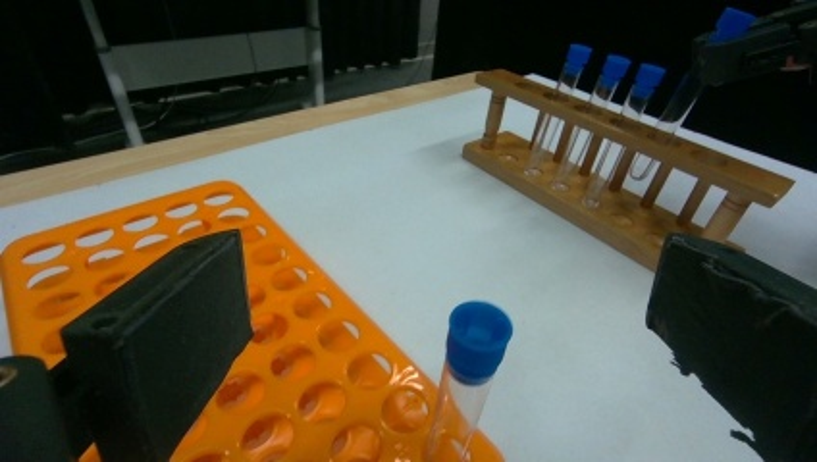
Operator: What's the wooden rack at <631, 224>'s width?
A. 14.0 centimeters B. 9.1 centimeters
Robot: B
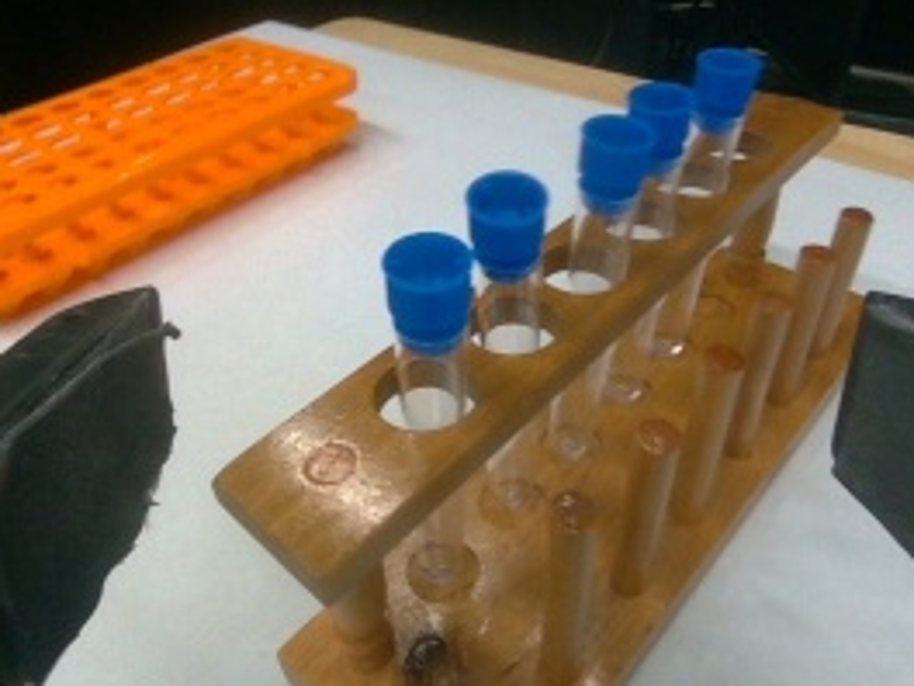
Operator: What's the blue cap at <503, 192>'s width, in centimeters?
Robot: 1.4 centimeters
